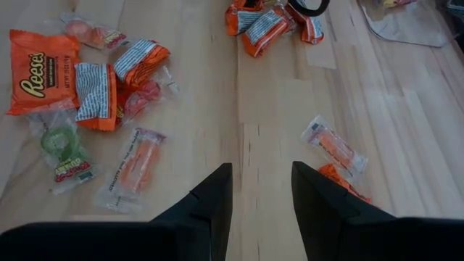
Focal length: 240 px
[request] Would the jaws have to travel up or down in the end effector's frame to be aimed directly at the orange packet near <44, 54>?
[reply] up
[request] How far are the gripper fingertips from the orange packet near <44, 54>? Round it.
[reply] 0.23 meters
